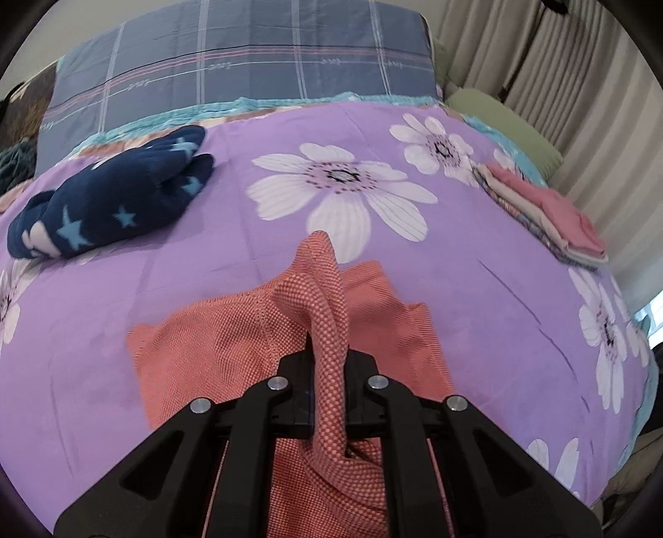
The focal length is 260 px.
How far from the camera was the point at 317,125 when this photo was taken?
1.398 ft

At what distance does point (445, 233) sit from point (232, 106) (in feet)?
2.05

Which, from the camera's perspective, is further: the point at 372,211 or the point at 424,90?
the point at 424,90

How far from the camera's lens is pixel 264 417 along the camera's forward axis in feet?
0.20

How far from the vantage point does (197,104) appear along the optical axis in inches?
20.44

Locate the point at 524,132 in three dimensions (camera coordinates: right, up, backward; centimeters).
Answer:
(69.2, 48.5, -60.6)

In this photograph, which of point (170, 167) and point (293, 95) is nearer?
point (170, 167)

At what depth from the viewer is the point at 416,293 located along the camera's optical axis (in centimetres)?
20.7

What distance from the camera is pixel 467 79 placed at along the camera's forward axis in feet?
2.79

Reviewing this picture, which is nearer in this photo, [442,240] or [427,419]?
[427,419]

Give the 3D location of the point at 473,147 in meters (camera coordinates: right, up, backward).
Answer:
(0.362, 0.306, -0.514)

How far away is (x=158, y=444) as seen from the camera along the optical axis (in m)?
0.04

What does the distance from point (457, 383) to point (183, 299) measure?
0.23m

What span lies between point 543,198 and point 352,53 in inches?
30.18

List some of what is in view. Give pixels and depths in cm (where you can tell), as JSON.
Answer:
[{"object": "salmon-pink knitted garment", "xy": [232, 347]}, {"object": "blue plaid pillow", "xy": [249, 62], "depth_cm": 54.1}, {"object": "purple flowered bedspread", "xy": [207, 257], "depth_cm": 20.5}, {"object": "green cushion", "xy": [505, 123], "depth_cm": 65.2}, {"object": "navy star-patterned fleece", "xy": [112, 202]}]

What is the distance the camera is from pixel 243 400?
6.7 centimetres

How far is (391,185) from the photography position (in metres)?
0.31

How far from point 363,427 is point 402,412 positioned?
0.01m
